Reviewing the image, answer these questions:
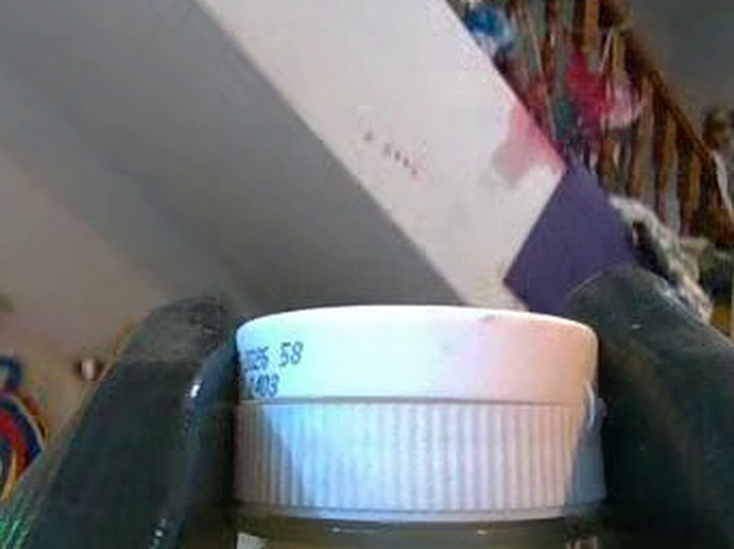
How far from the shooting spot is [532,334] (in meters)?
0.076

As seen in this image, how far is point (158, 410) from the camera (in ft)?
0.228

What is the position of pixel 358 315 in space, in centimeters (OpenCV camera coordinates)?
(-0.1, 0.3, 7.4)

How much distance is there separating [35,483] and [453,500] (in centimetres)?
3.4

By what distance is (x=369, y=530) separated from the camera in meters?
0.076

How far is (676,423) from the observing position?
0.070 meters

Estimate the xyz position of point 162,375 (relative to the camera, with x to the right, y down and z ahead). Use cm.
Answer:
(-1.7, 0.8, 7.3)

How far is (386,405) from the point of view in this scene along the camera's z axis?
0.073 metres

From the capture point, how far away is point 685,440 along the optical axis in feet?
0.224

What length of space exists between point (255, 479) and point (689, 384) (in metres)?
0.039

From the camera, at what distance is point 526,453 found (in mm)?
75

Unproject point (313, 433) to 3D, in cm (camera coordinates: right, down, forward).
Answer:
(-0.5, 1.4, 7.4)

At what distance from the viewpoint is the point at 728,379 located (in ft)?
0.237

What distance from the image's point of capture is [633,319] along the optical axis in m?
0.082
